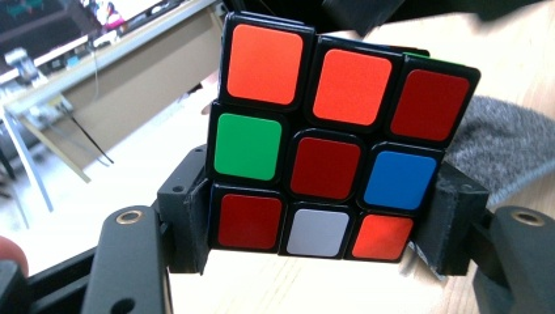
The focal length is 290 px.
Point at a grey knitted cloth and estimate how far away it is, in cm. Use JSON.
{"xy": [501, 148], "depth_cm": 18.3}
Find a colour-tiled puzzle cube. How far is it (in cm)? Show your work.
Location: (338, 110)
Edges: (210, 127), (440, 163)
Size in the image = √((440 − 210)² + (163 − 127)²) = 233 px
Real size ≈ 6.2 cm
Distance from the camera = focal length × real size ÷ size in the image = 290 × 6.2 ÷ 233 = 7.7 cm
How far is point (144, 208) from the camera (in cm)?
7.4
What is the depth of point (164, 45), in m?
1.602
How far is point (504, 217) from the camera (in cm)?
6.6
